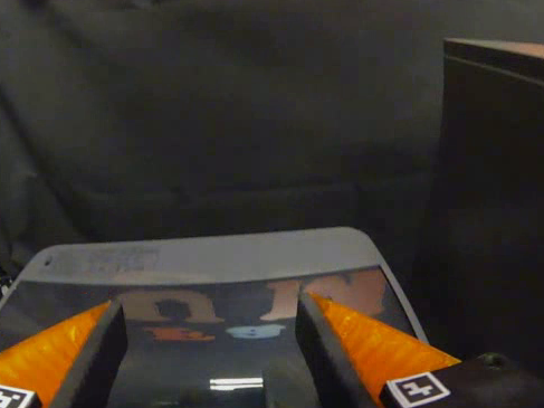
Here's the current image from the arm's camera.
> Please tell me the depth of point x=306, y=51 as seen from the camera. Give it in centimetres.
~53.9 cm
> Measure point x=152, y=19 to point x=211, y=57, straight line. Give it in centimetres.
~12.5 cm
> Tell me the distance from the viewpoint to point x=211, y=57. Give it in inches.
~21.0 in
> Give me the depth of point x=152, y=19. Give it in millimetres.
~487 mm
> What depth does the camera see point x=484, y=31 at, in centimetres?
~52.6 cm
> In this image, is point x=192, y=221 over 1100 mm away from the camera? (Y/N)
N
